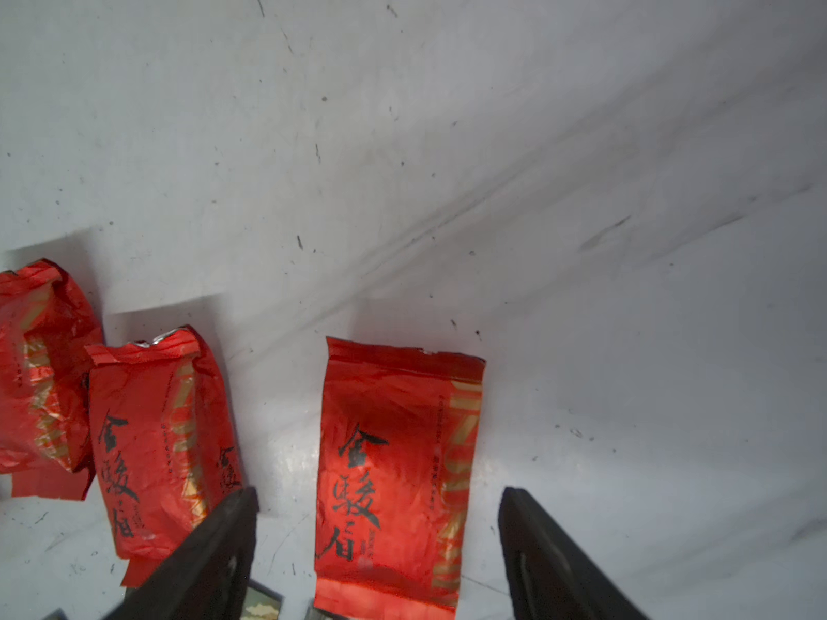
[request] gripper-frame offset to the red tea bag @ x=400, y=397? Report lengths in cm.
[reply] 0.6 cm right, 1.6 cm up and 2.5 cm forward
